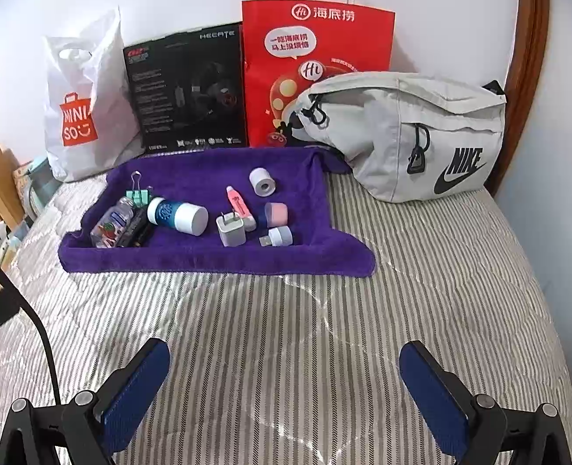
[INFO] lens-to-purple towel at 192,259 distance: 0.265m
[INFO] the striped bedcover at 433,272 to the purple towel at 192,259 dist: 0.272m
[INFO] the striped bedcover at 433,272 observed depth: 0.282m
[INFO] 3D dist the spot at pixel 289,156 to the spot at pixel 93,74: 0.376m
